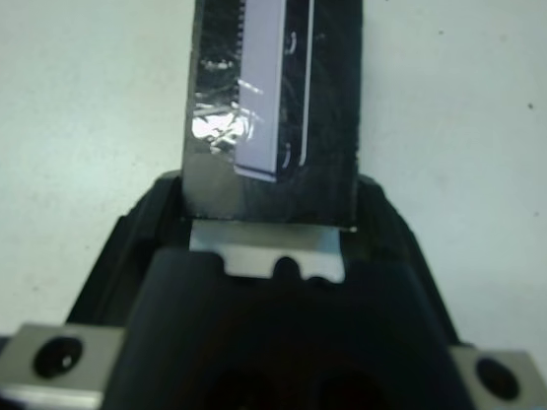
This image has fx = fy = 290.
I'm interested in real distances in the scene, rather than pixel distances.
### How far is point (398, 52) located from point (531, 100)? Tell me briefly.
Looks like 3.3 inches.

### How far off is point (415, 75) from point (384, 135)? Tell me briefly.
I'd say 1.6 inches.

### Next, the distance between point (151, 349) and point (182, 181). Tell me briefly.
It's about 2.3 inches.

### Which lies at the greater depth: point (38, 278) or point (384, 135)? Tell me briefly.
Probably point (384, 135).

### Give the depth of point (151, 349) relative to the camera. Tell me briefly.
Roughly 1.7 inches from the viewpoint.

### How far is point (415, 75) from me, looking through this camera? Tell me briefly.
The camera is 6.2 inches from point (415, 75).

